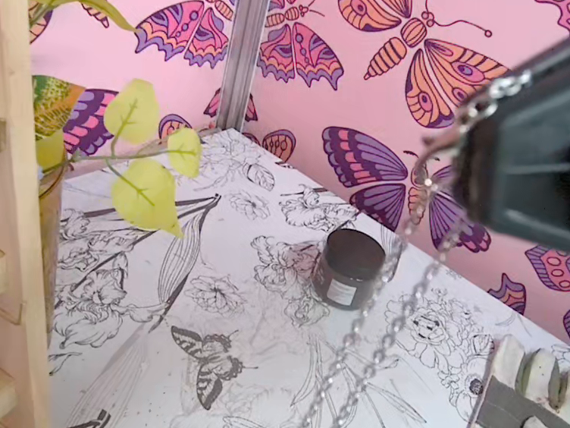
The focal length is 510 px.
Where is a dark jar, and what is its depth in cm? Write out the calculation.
Location: (349, 265)
Edges: (335, 306), (361, 232)
Apparent span = sqrt((361 - 335)^2 + (306 - 232)^2) = 78 px
Physical span: about 8.6 cm
Depth = focal length * physical span / apparent span = 510 * 8.6 / 78 = 56.2 cm
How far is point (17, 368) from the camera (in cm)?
29.5
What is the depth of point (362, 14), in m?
0.709
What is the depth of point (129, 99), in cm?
32.7
